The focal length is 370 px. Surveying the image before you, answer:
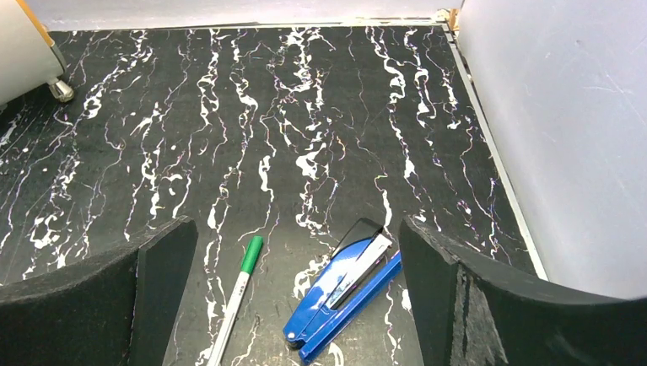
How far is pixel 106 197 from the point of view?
41.8cm

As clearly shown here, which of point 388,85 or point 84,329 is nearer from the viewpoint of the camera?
point 84,329

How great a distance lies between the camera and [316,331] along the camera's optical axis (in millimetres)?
322

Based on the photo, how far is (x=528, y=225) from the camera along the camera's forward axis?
423 millimetres

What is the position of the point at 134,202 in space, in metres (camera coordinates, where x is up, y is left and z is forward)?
(-0.023, 0.219, 0.416)

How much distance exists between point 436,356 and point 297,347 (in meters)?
0.257

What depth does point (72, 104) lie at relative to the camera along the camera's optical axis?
0.500 meters

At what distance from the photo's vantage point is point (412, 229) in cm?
13.4

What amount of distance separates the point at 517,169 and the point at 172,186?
1.384 ft

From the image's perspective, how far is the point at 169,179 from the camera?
17.16 inches

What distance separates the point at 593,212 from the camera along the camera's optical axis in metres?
0.346

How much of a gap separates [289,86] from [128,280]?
46.7 centimetres

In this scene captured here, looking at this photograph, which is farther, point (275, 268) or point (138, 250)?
point (275, 268)

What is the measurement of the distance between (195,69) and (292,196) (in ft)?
0.892

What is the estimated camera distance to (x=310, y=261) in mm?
384

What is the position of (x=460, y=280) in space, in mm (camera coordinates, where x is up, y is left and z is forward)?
(-24, -34, 91)

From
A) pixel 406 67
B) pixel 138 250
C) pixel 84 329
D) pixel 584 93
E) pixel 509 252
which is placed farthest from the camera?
pixel 406 67

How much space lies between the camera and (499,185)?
44.6 centimetres

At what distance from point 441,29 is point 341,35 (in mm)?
172

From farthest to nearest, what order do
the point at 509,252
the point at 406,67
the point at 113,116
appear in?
the point at 406,67 → the point at 113,116 → the point at 509,252

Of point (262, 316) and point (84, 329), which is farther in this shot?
point (262, 316)

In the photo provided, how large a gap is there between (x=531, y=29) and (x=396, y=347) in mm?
391

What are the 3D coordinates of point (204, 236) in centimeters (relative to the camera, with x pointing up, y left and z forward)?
(-5.8, 13.0, 39.6)
